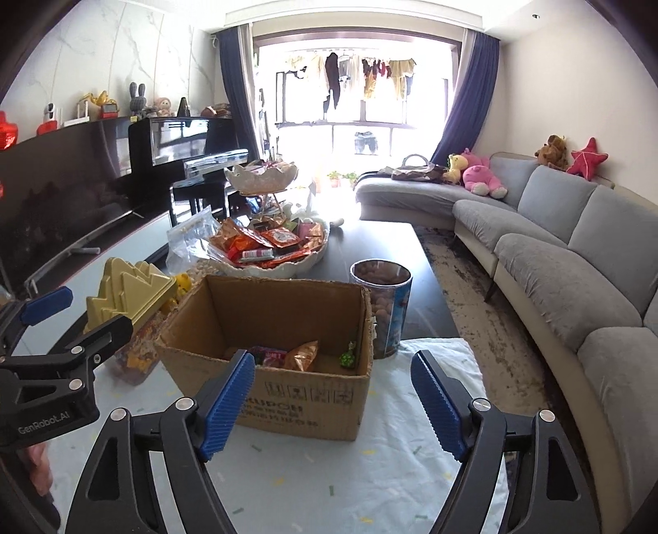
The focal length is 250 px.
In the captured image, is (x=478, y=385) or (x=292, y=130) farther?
(x=292, y=130)

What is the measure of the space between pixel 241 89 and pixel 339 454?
291.2 centimetres

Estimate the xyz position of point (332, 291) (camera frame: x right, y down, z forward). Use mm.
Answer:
(0, 11, 323)

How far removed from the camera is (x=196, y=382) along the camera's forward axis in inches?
9.28

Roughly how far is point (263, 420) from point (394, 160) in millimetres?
4133

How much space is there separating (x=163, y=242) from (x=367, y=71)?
2972mm

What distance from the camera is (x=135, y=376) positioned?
1.022 feet

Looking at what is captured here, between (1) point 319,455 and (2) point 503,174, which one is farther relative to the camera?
(2) point 503,174

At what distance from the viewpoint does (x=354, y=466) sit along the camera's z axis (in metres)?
0.247

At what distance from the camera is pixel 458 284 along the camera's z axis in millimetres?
1360

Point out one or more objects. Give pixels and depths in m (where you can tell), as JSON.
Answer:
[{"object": "white two-tier dish", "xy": [283, 267], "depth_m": 0.458}, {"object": "grey sofa", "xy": [555, 255]}, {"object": "yellow lid", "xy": [127, 300], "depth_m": 0.313}, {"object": "open cardboard box", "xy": [296, 406], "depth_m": 0.229}]

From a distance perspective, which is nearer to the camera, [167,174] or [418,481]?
[418,481]

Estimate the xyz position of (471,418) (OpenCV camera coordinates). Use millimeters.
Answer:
(46, 45, 66)

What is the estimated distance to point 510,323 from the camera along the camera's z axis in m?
1.033

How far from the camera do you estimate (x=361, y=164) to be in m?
3.748

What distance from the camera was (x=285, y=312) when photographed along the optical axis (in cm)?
34.8

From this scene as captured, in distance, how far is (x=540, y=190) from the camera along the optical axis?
1256mm
